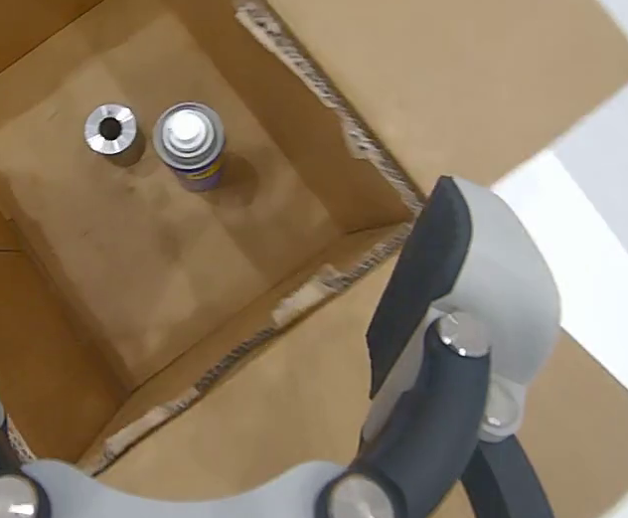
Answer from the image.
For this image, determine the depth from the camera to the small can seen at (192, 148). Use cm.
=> ~27.6 cm.
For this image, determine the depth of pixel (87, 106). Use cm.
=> ~36.1 cm.
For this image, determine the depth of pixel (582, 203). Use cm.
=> ~43.5 cm.
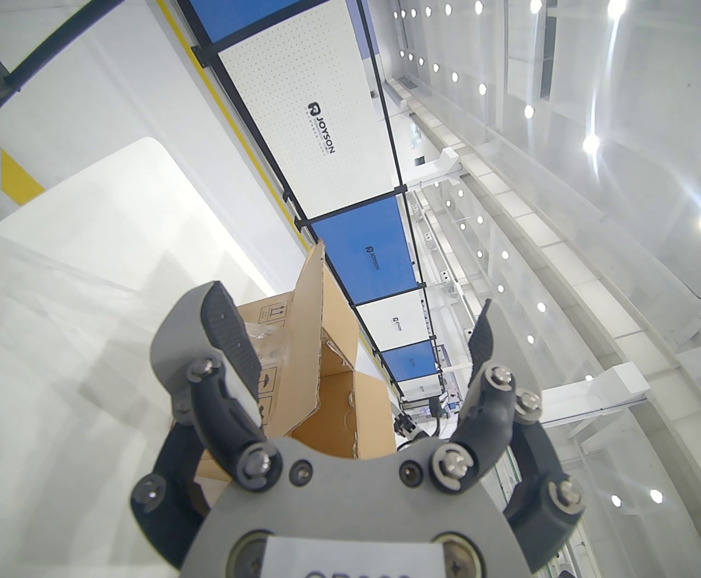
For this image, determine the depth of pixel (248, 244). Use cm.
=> ~174.4 cm.
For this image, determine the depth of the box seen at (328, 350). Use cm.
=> ~55.2 cm.
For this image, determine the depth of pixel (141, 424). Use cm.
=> ~29.8 cm.
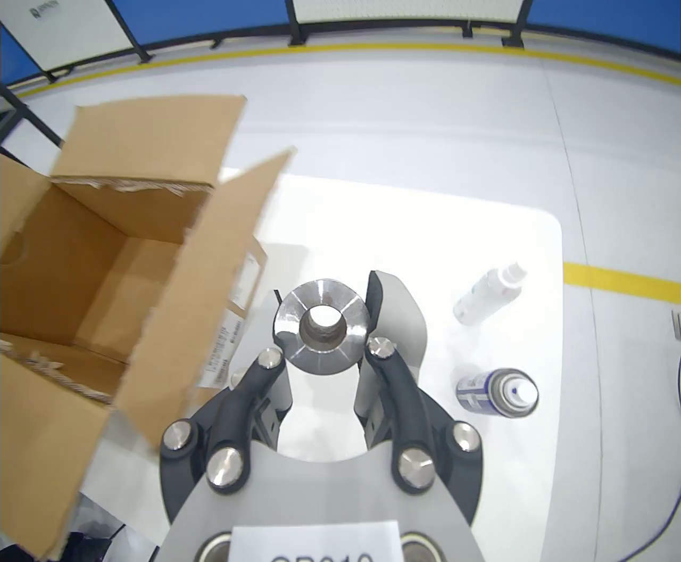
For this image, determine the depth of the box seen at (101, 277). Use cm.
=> ~44.0 cm.
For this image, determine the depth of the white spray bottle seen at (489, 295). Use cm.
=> ~26.4 cm.
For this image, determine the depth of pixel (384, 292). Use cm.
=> ~10.7 cm.
